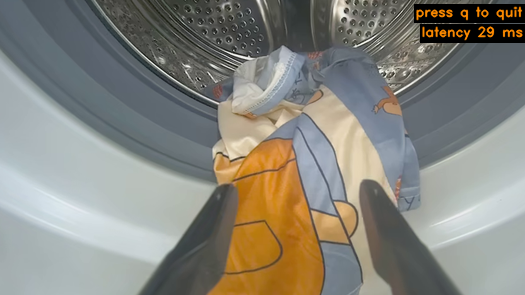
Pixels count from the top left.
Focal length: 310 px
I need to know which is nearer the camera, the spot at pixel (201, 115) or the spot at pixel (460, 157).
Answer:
The spot at pixel (460, 157).
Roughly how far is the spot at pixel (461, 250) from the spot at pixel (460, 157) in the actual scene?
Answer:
About 0.087 meters.
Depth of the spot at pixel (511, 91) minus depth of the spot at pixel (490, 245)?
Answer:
About -0.056 meters.
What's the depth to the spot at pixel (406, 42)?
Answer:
About 0.429 meters.
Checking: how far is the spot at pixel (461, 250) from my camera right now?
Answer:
About 0.224 meters.
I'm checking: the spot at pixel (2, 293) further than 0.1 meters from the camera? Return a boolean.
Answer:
True
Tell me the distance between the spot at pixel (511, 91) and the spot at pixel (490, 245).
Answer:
About 0.126 meters.
